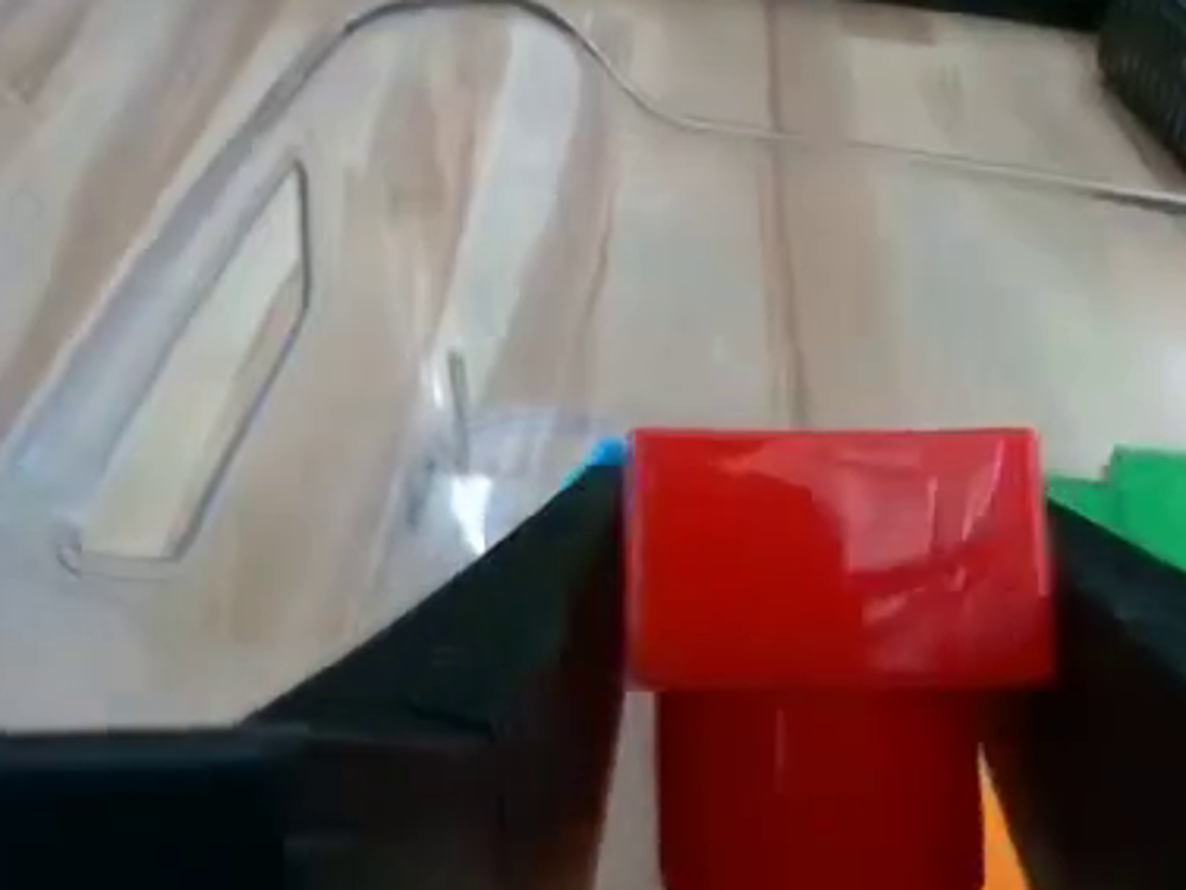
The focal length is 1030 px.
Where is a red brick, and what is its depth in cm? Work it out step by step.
Pixel: (838, 577)
Opposite edges: (630, 673), (1052, 673)
Apparent size = 1052 - 630 = 422 px
True size ≈ 3.3 cm
Distance = focal length * true size / apparent size = 1030 * 3.3 / 422 = 8.1 cm
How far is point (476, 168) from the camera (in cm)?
32.9
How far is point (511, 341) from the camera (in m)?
0.28
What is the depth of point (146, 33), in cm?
35.9
